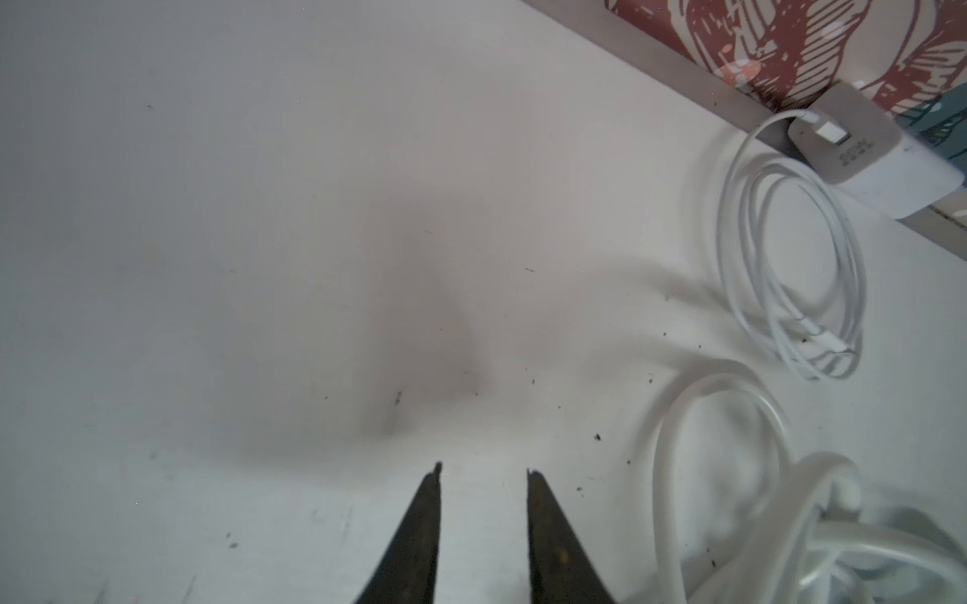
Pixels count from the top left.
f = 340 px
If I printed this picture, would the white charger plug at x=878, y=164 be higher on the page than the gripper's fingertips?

yes

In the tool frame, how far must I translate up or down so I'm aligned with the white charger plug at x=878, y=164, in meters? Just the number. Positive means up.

0.068

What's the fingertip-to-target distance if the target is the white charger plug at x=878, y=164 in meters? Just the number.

0.216

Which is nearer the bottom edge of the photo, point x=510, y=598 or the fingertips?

point x=510, y=598

